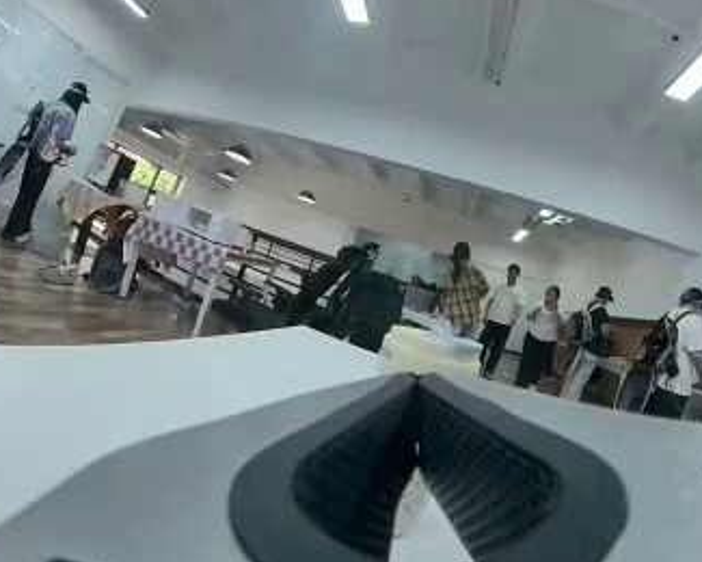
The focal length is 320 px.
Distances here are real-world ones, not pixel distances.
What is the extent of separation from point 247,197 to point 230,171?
0.59 metres

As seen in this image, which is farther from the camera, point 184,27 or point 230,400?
point 184,27

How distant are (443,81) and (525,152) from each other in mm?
1256

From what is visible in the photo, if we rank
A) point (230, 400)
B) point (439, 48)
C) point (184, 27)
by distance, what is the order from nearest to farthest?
point (230, 400) < point (439, 48) < point (184, 27)

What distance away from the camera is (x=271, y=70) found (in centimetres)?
372.8

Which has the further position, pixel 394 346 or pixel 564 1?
pixel 564 1

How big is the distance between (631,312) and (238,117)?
19.477 feet

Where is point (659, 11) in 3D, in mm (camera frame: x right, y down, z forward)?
(2266, -1972, 1225)

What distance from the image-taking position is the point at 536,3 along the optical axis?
172.2 cm

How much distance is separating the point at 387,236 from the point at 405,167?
2.06 meters

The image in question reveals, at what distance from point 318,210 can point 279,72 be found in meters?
2.44

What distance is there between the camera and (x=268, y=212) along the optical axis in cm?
593.3

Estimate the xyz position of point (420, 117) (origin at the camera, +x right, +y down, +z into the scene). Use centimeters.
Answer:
(71.2, -176.6, 318.3)

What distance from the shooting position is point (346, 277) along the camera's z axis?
2.64 meters

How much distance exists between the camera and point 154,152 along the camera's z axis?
219.86 inches

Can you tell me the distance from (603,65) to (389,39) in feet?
7.85

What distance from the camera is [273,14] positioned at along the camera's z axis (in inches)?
131.39

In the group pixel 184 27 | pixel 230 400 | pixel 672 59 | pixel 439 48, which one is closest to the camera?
pixel 230 400

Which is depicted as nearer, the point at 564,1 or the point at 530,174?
the point at 564,1

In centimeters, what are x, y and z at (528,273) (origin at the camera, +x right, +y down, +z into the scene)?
(269.5, -4.8, 454.5)

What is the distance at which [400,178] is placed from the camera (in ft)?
16.84

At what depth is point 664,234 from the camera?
240.0 centimetres

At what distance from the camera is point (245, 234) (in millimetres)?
3416
